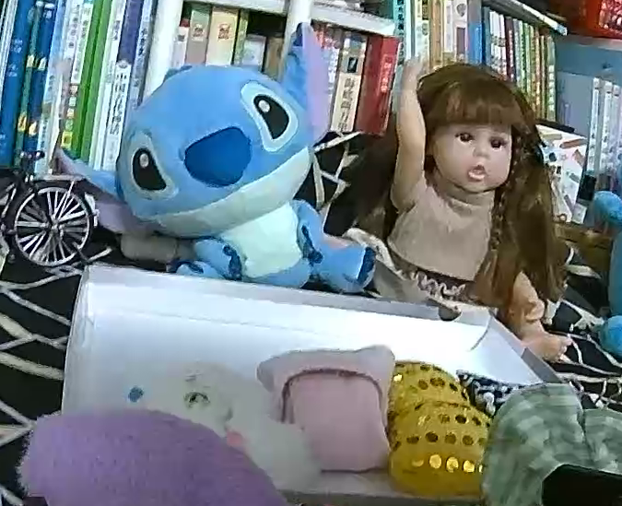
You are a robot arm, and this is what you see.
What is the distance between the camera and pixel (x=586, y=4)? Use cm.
Estimated at 76.4 cm.

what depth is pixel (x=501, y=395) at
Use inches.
It's about 14.1 in away.

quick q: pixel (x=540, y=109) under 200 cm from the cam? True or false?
true

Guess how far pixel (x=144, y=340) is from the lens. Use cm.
Approximately 41.0 cm.

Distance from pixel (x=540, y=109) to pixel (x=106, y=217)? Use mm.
Straight line: 509 mm.

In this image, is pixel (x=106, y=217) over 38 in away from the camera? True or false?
false

